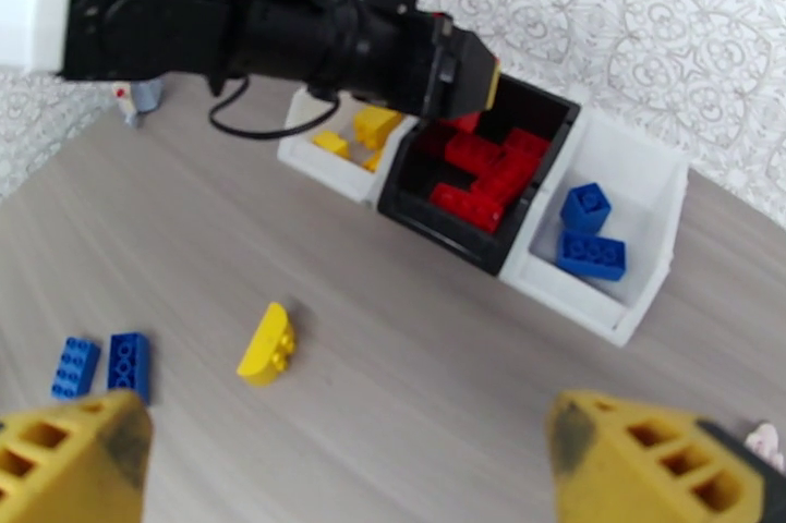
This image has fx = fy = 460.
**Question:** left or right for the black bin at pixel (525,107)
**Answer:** right

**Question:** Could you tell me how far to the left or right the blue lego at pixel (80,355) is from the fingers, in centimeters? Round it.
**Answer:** left 25 centimeters

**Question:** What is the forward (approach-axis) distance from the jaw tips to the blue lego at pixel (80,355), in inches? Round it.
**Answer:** about 7 inches

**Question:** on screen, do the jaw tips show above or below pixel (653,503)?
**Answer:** above

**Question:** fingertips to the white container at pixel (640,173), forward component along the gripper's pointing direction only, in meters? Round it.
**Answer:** about 0.28 meters

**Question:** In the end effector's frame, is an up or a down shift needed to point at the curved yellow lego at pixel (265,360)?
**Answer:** down

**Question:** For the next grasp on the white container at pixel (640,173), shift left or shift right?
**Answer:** right

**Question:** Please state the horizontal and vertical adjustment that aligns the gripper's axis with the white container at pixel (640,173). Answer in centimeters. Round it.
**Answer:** right 28 centimeters, then down 6 centimeters

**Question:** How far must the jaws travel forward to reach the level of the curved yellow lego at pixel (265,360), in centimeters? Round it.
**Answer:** about 17 centimeters

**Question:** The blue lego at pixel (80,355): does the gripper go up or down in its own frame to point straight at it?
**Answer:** down

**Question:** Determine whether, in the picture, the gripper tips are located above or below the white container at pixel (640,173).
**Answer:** below

